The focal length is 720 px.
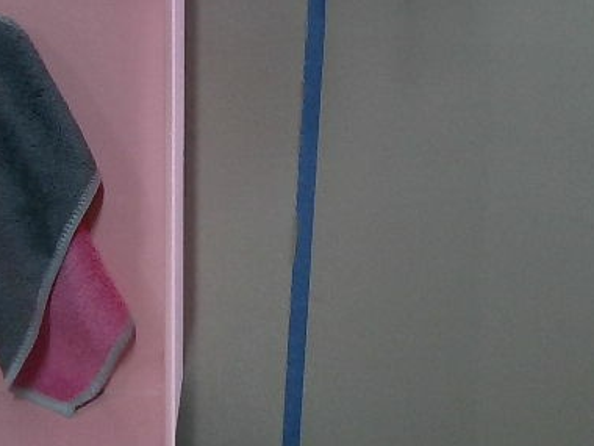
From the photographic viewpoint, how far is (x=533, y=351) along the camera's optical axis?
0.420 meters

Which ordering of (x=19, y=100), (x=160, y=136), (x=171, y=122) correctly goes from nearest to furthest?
(x=171, y=122) < (x=19, y=100) < (x=160, y=136)

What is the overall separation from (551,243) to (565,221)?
0.047ft

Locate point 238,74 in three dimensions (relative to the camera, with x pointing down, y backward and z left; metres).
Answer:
(-0.080, -0.386, 0.032)

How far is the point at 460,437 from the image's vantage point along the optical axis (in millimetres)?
427

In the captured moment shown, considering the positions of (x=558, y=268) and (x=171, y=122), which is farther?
(x=558, y=268)

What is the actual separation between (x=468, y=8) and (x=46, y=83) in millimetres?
226

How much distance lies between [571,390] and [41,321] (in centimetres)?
29.9

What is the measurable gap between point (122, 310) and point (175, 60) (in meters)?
0.163

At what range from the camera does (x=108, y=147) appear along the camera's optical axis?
1.281 ft

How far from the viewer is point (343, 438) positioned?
1.392 feet

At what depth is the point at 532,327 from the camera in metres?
0.417

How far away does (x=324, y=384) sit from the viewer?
419 millimetres

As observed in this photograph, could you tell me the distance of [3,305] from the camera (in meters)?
0.373

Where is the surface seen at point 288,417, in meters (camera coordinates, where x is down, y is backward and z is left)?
(0.111, -0.421, 0.005)

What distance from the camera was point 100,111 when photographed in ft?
1.268

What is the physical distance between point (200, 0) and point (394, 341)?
0.217 m

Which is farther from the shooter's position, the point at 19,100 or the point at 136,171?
the point at 136,171

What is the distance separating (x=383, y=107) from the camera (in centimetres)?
39.2

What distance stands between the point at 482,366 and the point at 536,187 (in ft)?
0.348

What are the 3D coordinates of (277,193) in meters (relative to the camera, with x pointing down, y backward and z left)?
(-0.016, -0.399, 0.011)

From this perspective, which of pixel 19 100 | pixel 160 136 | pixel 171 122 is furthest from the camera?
pixel 160 136

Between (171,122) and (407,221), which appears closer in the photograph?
(171,122)
